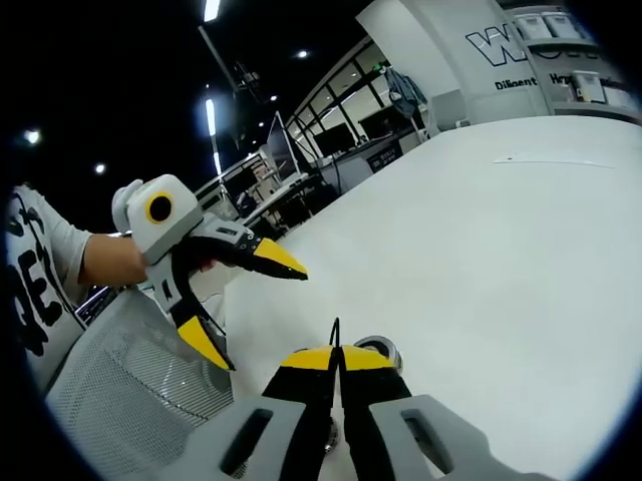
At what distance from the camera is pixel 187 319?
128 mm

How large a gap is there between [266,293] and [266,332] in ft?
0.361

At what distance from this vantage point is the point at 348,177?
2.190 meters

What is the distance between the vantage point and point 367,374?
0.075 m

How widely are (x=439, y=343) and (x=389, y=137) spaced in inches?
86.80

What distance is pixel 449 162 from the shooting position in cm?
43.6

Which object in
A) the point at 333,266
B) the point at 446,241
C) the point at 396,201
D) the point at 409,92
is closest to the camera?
the point at 446,241

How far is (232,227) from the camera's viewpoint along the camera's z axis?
18.9cm

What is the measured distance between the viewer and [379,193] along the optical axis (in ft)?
1.651

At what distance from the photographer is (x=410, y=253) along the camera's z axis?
24.4cm

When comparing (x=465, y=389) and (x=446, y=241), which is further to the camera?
(x=446, y=241)

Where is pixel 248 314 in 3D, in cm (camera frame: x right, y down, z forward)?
(-13.8, 11.5, 32.8)

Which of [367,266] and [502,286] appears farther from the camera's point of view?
[367,266]

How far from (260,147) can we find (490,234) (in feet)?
16.719

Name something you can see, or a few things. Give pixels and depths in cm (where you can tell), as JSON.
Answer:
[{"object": "pinched rubber ring", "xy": [333, 329]}, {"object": "metal wheel", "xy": [386, 347], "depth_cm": 13.6}]

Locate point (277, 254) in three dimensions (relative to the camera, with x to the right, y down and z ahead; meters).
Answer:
(-0.043, 0.006, 0.172)

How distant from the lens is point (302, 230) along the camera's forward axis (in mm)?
571

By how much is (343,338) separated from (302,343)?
0.050 m
